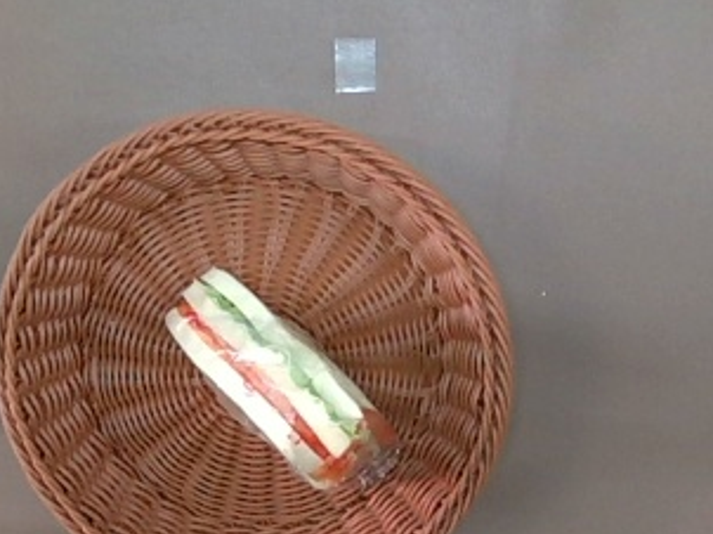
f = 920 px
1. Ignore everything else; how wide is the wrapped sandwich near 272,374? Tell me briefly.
The width of the wrapped sandwich near 272,374 is 5.3 centimetres.
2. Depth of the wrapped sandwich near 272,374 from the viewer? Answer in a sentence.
The wrapped sandwich near 272,374 is at a depth of 48.3 centimetres.
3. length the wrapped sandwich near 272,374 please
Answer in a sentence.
Taking its longest dimension, the wrapped sandwich near 272,374 measures about 16.7 centimetres.
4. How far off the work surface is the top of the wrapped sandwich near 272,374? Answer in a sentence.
Measured up from the work surface, the highest point of the wrapped sandwich near 272,374 is at 12.8 centimetres.
